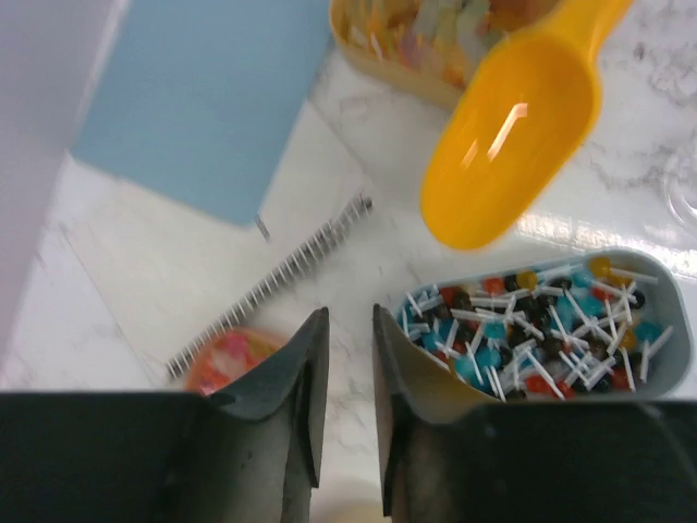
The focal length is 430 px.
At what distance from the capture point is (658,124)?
0.313m

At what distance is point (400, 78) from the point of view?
0.331m

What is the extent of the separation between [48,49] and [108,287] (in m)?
0.216

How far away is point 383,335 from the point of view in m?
0.112

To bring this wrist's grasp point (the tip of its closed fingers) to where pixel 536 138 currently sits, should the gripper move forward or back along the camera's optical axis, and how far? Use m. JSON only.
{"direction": "forward", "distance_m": 0.040}

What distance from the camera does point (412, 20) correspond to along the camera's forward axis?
33.4 cm

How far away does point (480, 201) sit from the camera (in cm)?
21.5

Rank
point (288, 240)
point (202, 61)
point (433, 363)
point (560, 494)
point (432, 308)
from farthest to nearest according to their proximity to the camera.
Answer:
point (202, 61), point (288, 240), point (432, 308), point (433, 363), point (560, 494)

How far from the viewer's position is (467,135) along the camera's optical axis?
20.7 cm

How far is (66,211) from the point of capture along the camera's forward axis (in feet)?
1.340

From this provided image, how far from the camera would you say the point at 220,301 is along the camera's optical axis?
1.178 ft

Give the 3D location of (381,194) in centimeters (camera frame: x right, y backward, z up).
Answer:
(2.2, -35.0, 5.6)

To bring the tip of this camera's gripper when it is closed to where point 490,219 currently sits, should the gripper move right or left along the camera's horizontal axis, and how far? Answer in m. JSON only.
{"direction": "right", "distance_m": 0.070}

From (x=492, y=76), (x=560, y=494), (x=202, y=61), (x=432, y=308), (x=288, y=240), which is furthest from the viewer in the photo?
(x=202, y=61)

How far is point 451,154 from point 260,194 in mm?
194

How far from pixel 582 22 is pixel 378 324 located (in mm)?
142

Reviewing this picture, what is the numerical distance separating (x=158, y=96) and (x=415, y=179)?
0.251m

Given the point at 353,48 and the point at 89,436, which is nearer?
the point at 89,436

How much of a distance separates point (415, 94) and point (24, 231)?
380 millimetres

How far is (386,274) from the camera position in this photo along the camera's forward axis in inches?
13.60

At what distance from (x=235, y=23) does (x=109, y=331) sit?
0.997 feet

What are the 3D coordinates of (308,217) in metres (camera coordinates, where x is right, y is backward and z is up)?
(-0.037, -0.341, 0.036)

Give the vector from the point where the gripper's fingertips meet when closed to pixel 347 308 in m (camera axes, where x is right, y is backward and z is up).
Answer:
(-0.004, -0.200, -0.019)

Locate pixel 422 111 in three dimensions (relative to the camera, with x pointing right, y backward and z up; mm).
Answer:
(55, -348, 124)

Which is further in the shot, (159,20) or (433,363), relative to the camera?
(159,20)

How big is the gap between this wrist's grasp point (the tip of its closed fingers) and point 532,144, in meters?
0.116
